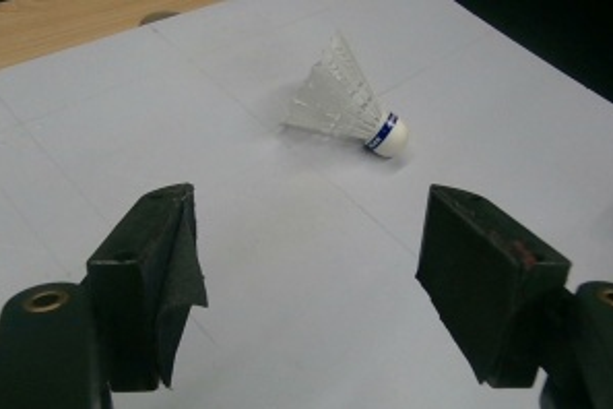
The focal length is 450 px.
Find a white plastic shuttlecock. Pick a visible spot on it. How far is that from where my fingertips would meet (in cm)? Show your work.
Where the fingertips would meet: at (307, 228), depth ~ 10.8 cm
White plastic shuttlecock: at (333, 106), depth ~ 26.8 cm
Forward = object depth - fingertip depth = 26.8 - 10.8 = 16.0 cm
Right of the fingertips ~ 2.3 cm
Down from the fingertips ~ -8.0 cm
Straight-line distance = sqrt(forward**2 + right**2 + down**2) = sqrt(16.0**2 + 2.3**2 + (-8.0)**2) = 18.0 cm
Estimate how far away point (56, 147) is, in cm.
25.2
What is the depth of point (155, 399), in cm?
18.8
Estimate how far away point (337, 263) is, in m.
0.244
